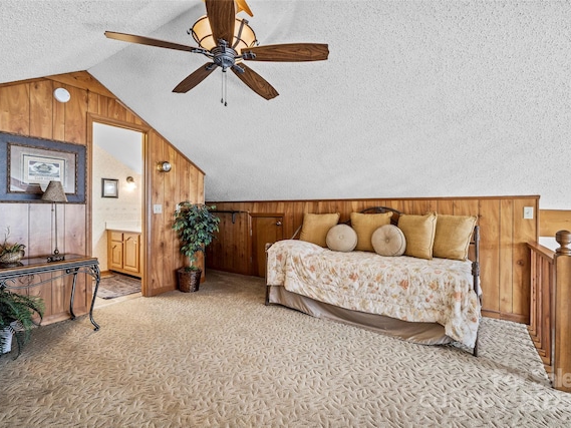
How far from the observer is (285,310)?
317cm

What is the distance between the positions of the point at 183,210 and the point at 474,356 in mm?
3577

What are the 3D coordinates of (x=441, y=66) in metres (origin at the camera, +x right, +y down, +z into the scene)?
(1.13, -1.07, 2.15)

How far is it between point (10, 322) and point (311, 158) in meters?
3.06

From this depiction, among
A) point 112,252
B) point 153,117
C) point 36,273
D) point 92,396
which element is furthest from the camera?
point 112,252

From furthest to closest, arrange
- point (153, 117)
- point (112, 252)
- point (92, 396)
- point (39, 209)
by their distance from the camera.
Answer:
point (112, 252)
point (153, 117)
point (39, 209)
point (92, 396)

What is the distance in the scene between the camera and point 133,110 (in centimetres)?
342

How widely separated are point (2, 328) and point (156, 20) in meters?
2.53

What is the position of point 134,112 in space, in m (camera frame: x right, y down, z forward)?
(-1.83, -1.23, 3.44)

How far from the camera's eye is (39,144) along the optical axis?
2667mm

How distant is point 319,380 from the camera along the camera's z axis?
1.89m

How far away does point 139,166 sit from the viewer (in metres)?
5.01

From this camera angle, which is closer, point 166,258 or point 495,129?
point 495,129

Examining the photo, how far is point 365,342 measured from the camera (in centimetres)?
245

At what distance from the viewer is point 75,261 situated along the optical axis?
2483 millimetres

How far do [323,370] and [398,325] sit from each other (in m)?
0.91

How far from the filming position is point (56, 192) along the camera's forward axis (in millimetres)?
2475

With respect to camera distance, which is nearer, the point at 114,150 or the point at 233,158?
the point at 233,158

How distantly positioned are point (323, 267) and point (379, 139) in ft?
4.49

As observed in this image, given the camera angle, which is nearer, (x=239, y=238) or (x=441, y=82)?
(x=441, y=82)

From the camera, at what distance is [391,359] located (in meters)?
2.18

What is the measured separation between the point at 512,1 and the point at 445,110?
816 millimetres

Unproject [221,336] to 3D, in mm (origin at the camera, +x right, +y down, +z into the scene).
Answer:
(-562, 1063, 2500)
